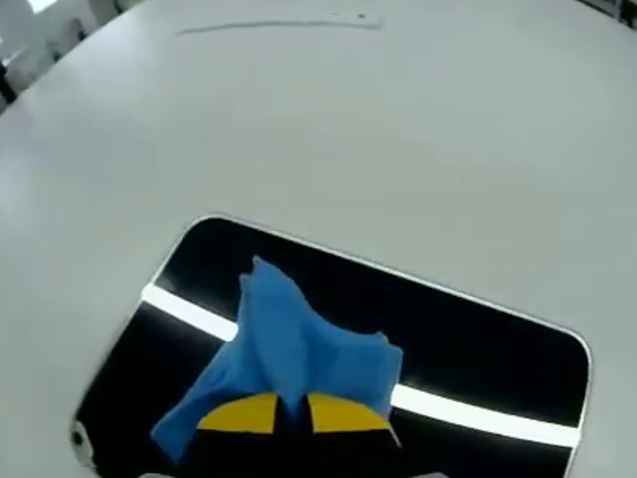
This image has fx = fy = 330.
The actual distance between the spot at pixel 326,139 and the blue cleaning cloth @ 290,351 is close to 151 millimeters.
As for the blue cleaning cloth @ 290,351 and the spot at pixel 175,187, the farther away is the spot at pixel 175,187.
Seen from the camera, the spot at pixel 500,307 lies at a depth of 141 millimeters.
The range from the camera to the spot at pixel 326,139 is 219 millimeters.
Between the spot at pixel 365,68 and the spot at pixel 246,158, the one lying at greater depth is the spot at pixel 365,68.
